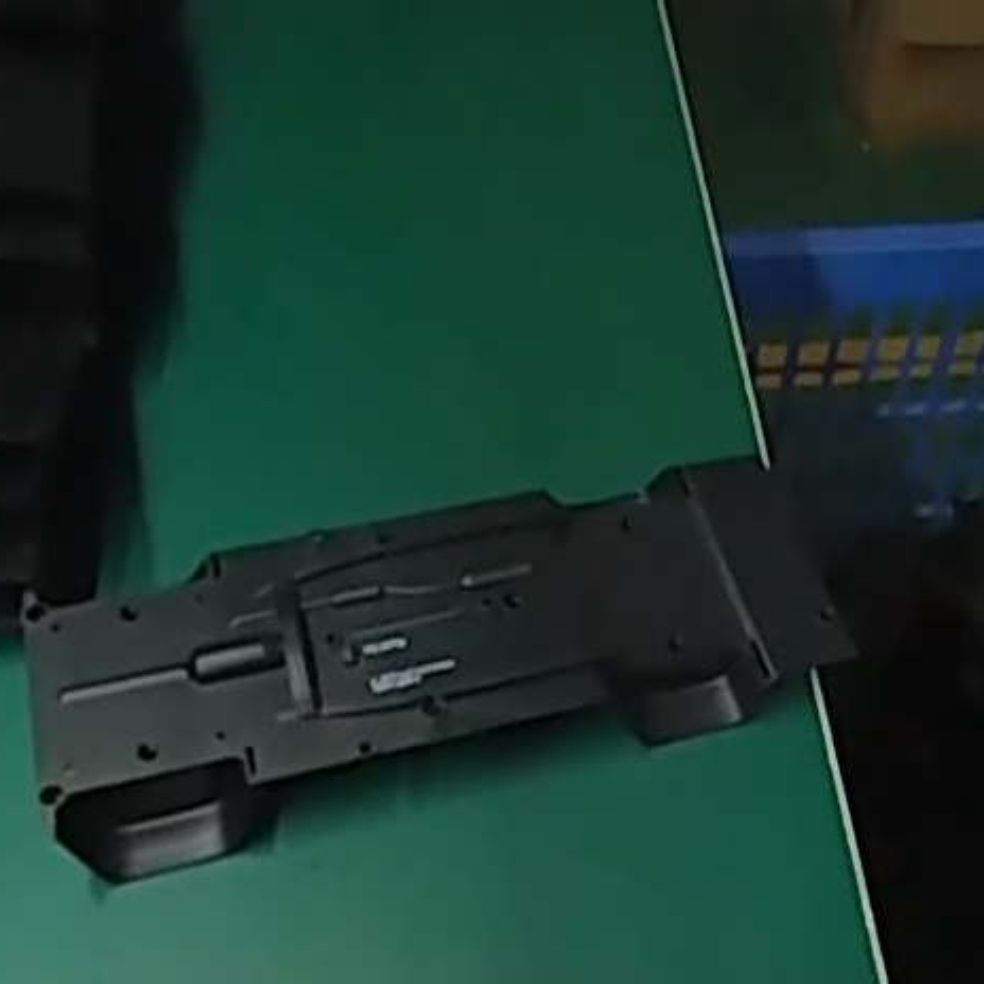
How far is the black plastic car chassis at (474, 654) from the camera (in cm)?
37.4
